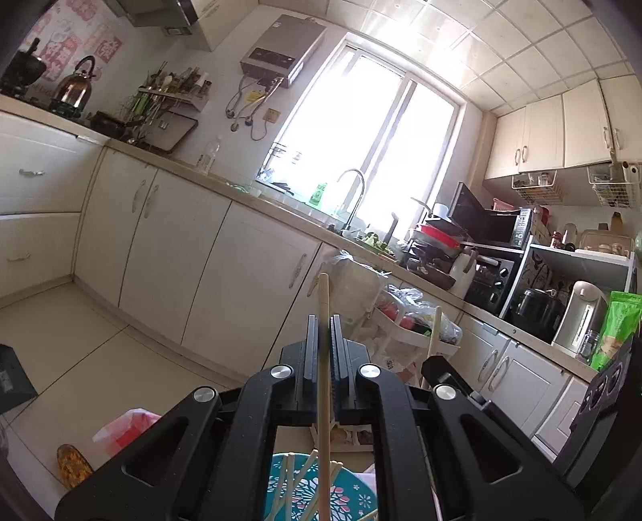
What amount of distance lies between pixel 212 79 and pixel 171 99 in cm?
30.6

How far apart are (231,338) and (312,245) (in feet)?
1.663

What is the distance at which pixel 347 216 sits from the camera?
1.448 m

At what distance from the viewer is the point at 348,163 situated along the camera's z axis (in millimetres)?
1504

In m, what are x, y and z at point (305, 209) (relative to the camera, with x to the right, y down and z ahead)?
(-0.079, -0.301, 1.440)

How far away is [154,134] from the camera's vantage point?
1.091 metres

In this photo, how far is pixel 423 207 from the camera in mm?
1473

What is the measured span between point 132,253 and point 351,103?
5.257ft

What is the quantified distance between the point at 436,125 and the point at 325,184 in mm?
1043

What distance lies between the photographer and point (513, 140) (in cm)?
117.3

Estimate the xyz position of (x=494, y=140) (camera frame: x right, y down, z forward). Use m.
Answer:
(1.367, -0.937, 1.390)

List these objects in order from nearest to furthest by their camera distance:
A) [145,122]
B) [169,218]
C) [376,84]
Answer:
[169,218]
[145,122]
[376,84]

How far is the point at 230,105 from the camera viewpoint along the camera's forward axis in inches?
49.22

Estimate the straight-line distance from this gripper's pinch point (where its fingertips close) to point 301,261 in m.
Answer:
0.794

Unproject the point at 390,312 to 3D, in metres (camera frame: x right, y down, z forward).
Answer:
(0.227, 0.166, 0.757)

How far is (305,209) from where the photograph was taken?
1.440 metres

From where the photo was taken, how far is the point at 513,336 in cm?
68.0

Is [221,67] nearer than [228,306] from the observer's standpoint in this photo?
No

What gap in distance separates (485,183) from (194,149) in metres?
1.994

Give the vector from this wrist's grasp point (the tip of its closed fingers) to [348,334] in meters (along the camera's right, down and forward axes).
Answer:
(0.112, 0.250, 0.793)

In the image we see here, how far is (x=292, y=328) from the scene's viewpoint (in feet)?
3.130

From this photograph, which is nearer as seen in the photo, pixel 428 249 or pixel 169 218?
pixel 169 218

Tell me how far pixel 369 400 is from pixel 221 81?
179.0cm

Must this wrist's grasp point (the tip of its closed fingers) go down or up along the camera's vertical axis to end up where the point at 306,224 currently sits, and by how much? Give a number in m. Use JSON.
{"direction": "up", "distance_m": 0.169}

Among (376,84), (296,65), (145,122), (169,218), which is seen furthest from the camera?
(376,84)

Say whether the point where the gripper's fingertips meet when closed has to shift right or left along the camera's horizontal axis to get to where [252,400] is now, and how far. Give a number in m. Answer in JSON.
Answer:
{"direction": "left", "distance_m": 0.020}

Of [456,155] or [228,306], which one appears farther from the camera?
[456,155]
